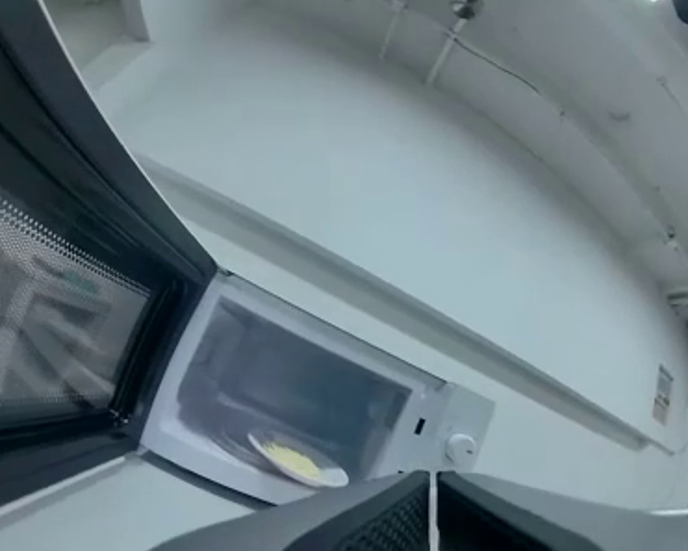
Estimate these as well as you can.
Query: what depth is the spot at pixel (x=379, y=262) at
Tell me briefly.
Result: About 1.45 m.
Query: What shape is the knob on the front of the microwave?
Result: The knob is round.
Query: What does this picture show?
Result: A white microwave with its door open and a plate of yellow food inside stands against a white wall, with the gripper's dark jaws at the bottom edge.
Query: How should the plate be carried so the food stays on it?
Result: Keep it level and steady.
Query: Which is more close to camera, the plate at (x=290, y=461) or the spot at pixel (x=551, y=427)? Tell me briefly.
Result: That's the plate at (x=290, y=461).
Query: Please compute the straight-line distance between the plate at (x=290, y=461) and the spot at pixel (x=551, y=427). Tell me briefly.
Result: approx 1.89 m
